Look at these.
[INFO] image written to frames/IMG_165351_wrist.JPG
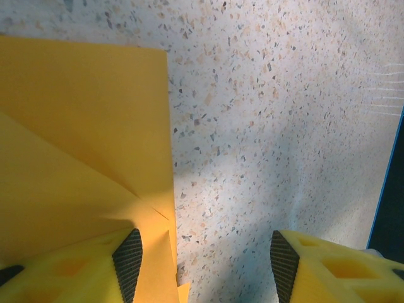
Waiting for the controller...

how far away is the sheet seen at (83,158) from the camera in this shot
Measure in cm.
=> 7
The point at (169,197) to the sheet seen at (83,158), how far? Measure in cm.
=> 4
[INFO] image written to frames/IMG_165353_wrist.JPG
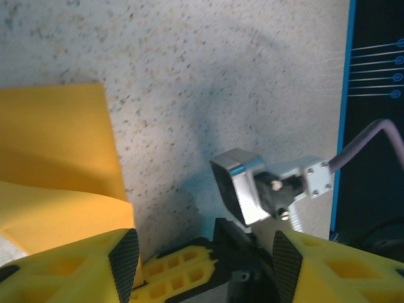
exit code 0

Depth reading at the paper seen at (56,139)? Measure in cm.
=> 12
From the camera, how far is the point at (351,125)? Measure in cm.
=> 61
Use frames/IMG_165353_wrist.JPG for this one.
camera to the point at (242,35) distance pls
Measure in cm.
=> 23
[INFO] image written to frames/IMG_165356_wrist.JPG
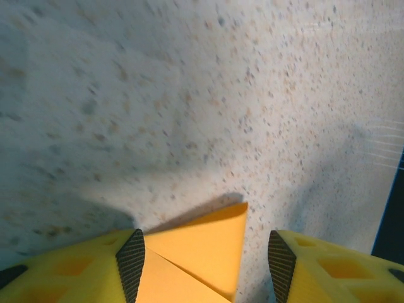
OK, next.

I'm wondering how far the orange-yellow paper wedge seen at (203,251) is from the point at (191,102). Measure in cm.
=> 7
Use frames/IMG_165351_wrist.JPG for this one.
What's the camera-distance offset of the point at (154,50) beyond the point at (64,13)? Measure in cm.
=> 2
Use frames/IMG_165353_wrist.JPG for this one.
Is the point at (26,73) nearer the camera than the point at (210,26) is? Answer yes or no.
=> yes
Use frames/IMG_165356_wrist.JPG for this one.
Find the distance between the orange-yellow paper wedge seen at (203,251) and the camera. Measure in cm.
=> 12
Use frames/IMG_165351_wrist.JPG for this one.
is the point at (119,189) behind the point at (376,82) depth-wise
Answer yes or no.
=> no
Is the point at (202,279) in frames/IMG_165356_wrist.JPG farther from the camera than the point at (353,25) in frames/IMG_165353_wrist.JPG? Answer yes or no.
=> no
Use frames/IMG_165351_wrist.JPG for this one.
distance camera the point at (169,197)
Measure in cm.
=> 10
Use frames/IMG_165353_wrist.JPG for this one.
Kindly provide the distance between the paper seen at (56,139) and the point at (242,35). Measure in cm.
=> 19
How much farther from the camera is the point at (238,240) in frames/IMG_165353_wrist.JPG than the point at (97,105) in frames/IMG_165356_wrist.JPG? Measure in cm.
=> 10
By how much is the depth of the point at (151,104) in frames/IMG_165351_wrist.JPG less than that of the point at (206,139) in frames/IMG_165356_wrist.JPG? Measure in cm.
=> 2
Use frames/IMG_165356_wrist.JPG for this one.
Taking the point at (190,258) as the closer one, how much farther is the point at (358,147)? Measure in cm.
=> 16
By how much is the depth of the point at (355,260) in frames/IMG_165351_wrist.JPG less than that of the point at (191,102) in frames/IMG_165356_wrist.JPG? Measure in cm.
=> 3
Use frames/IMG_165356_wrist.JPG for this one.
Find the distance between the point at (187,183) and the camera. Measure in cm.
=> 11
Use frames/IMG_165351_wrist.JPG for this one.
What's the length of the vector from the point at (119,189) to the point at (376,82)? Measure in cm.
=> 34
